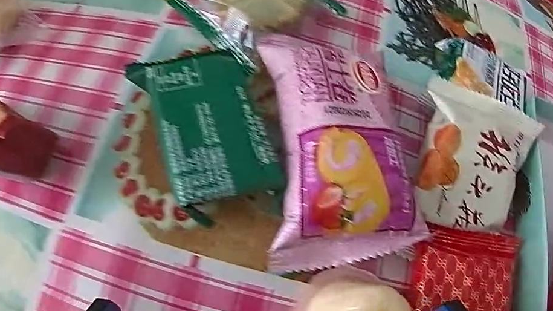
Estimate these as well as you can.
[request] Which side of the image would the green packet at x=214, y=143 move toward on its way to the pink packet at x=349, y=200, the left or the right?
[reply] right
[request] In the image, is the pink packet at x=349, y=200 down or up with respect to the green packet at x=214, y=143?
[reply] down
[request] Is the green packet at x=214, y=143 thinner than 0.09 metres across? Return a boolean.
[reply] True
